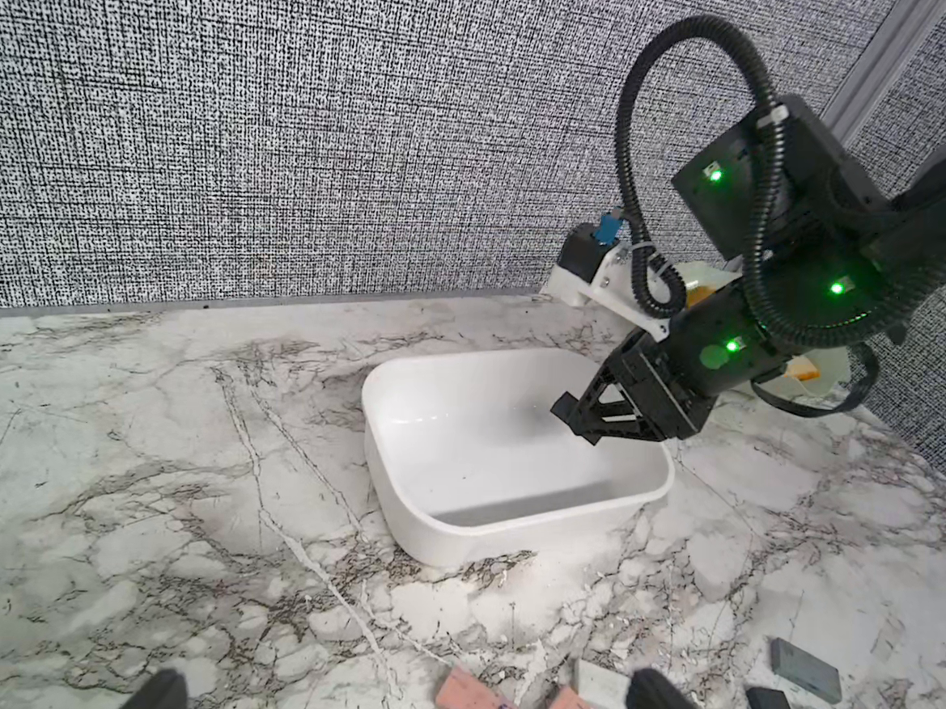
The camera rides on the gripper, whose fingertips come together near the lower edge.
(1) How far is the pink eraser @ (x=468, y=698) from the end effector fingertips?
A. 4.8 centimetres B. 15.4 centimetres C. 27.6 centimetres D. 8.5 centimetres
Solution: C.
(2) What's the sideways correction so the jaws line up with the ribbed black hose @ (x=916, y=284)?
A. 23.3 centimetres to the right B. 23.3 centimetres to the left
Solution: A.
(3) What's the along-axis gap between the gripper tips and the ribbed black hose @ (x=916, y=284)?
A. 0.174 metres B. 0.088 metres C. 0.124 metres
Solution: A.
